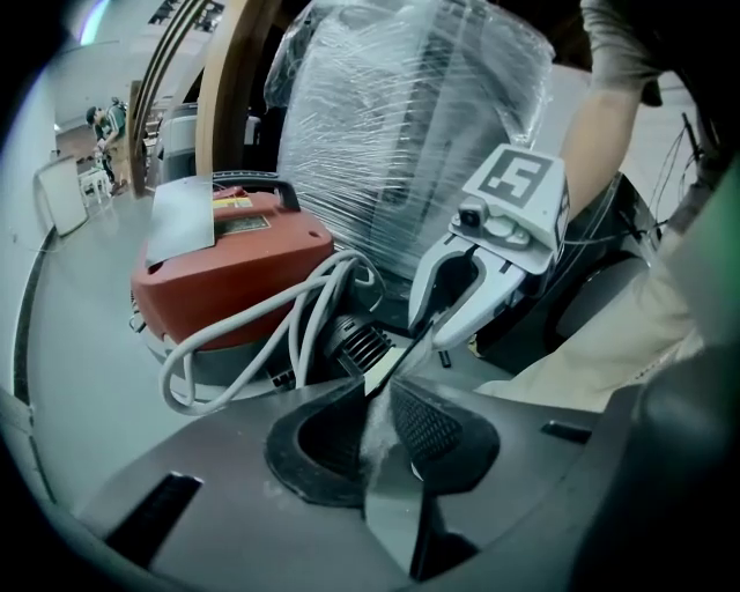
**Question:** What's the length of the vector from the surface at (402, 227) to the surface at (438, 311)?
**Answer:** ~0.279 metres

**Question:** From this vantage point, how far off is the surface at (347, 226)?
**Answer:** ~0.417 metres

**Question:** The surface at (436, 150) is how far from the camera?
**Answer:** ~0.282 metres

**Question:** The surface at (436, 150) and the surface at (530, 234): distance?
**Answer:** ~0.296 metres

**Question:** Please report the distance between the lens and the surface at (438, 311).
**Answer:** ~0.173 metres

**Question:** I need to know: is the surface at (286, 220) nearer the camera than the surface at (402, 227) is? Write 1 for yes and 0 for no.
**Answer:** 1

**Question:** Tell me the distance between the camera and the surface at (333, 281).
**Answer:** ~0.130 metres

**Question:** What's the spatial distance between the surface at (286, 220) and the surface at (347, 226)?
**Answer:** ~0.285 metres

